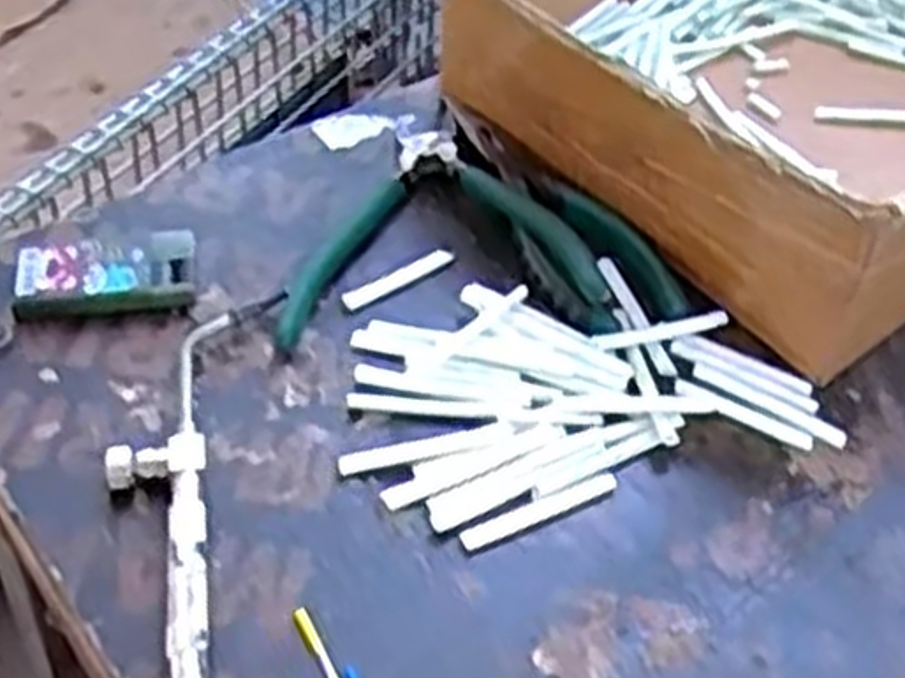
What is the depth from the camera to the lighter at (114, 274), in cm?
49.1
